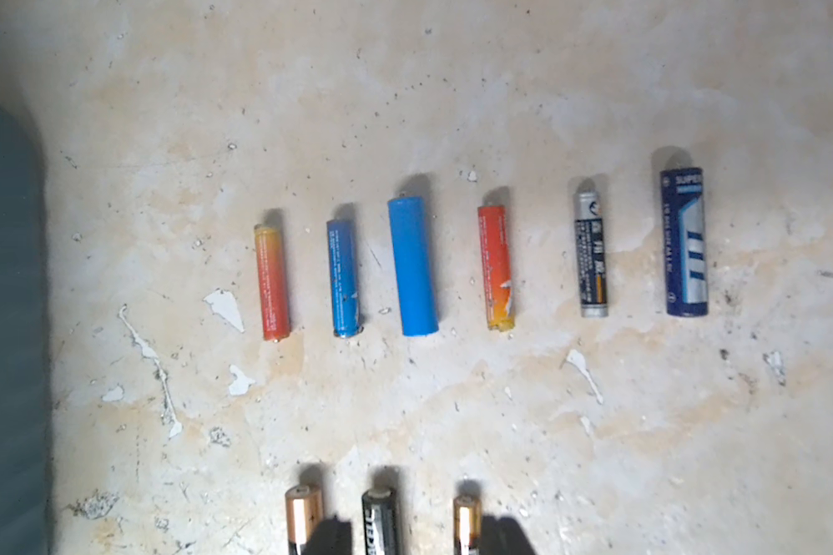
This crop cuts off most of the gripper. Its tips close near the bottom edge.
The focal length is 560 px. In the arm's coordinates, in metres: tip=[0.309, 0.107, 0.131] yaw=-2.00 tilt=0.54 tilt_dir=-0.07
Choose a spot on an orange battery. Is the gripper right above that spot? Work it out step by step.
Orange battery: at (493, 215)
Going straight down, the gripper lands at: (457, 390)
Offset right in the picture ≈ 0.013 m
Offset up in the picture ≈ 0.062 m
Picture right, in the arm's axes = (cos(yaw), sin(yaw)) = (cos(-2.00), sin(-2.00)) = (-0.416, -0.909)
Picture up, in the arm's axes = (-sin(yaw), cos(yaw)) = (0.909, -0.416)
Move = offset right × picture right + offset up × picture up = 0.013 × (-0.416, -0.909) + 0.062 × (0.909, -0.416) = (0.051, -0.038) m
Goal = tip + move = (0.309, 0.107) + (0.051, -0.038) = (0.360, 0.069) m
Distance to move = √(0.051² + (-0.038)²) = 0.064 m
Lined up (within 0.02 m)? 0.064 ≥ 0.02, so no
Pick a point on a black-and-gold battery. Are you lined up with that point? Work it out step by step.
Black-and-gold battery: at (382, 525)
Going straight down, the gripper lands at: (457, 390)
Offset right in the picture ≈ -0.026 m
Offset up in the picture ≈ -0.046 m
Picture right, in the arm's axes = (cos(yaw), sin(yaw)) = (cos(-2.00), sin(-2.00)) = (-0.416, -0.909)
Picture up, in the arm's axes = (-sin(yaw), cos(yaw)) = (0.909, -0.416)
Move = offset right × picture right + offset up × picture up = -0.026 × (-0.416, -0.909) + (-0.046) × (0.909, -0.416) = (-0.031, 0.043) m
Goal = tip + move = (0.309, 0.107) + (-0.031, 0.043) = (0.278, 0.150) m
Distance to move = √((-0.031)² + 0.043²) = 0.053 m
Lined up (within 0.02 m)? 0.053 ≥ 0.02, so no
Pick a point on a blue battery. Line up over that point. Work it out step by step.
Blue battery: at (410, 226)
Going straight down, the gripper lands at: (457, 390)
Offset right in the picture ≈ -0.017 m
Offset up in the picture ≈ 0.058 m
Picture right, in the arm's axes = (cos(yaw), sin(yaw)) = (cos(-2.00), sin(-2.00)) = (-0.416, -0.909)
Picture up, in the arm's axes = (-sin(yaw), cos(yaw)) = (0.909, -0.416)
Move = offset right × picture right + offset up × picture up = -0.017 × (-0.416, -0.909) + 0.058 × (0.909, -0.416) = (0.060, -0.009) m
Goal = tip + move = (0.309, 0.107) + (0.060, -0.009) = (0.369, 0.098) m
Distance to move = √(0.060² + (-0.009)²) = 0.061 m
Lined up already (within 0.02 m)? 0.061 ≥ 0.02, so no
